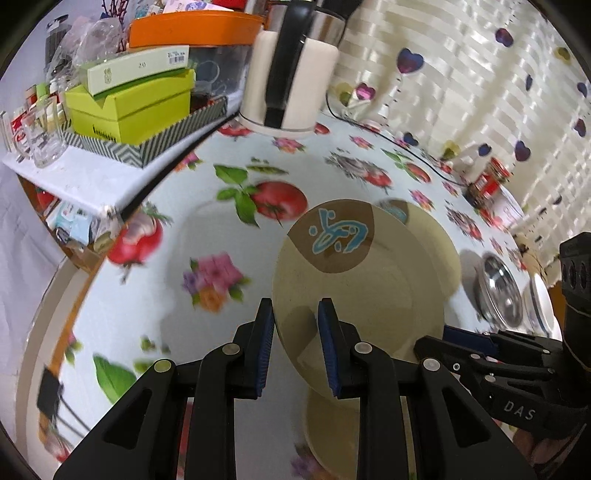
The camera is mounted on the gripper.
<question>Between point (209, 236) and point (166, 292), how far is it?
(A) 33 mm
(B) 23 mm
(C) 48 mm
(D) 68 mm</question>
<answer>D</answer>
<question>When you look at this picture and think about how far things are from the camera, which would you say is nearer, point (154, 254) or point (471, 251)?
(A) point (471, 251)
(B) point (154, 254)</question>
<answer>B</answer>
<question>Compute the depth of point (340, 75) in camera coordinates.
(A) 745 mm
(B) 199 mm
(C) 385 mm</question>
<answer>C</answer>
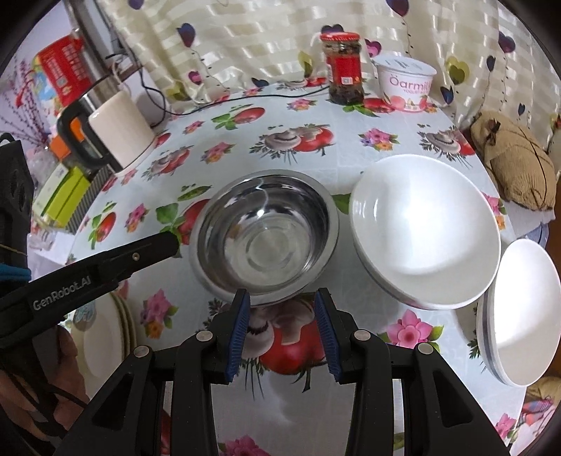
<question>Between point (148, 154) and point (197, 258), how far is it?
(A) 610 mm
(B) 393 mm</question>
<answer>B</answer>
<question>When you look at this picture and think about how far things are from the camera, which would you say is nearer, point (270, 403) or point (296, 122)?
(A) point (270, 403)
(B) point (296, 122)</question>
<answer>A</answer>
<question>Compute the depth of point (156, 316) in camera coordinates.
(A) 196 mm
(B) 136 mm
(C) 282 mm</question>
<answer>A</answer>
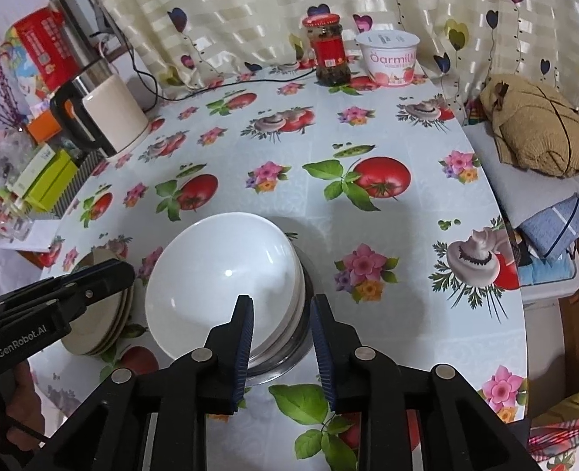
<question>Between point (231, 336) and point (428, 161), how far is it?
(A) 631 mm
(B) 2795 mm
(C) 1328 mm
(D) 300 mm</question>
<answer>D</answer>
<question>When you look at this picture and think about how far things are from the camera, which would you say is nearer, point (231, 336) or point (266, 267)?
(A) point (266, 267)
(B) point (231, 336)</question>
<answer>B</answer>
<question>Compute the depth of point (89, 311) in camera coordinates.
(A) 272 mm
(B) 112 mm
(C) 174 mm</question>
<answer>A</answer>
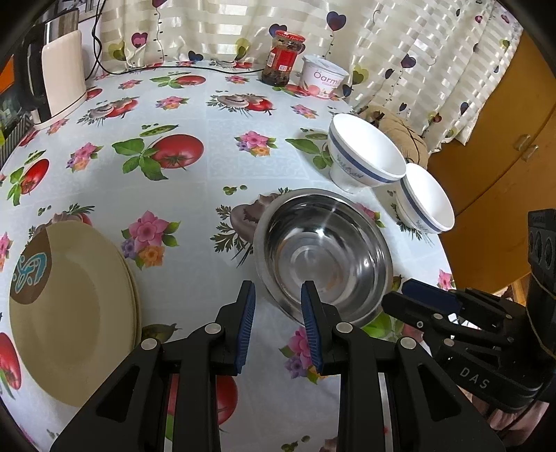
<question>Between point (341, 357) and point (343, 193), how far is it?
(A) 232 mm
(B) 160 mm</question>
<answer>A</answer>
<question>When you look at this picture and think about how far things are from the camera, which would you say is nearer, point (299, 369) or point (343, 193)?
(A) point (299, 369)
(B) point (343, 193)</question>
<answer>A</answer>
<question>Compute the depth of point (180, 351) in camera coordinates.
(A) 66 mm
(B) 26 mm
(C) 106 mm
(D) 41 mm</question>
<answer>A</answer>
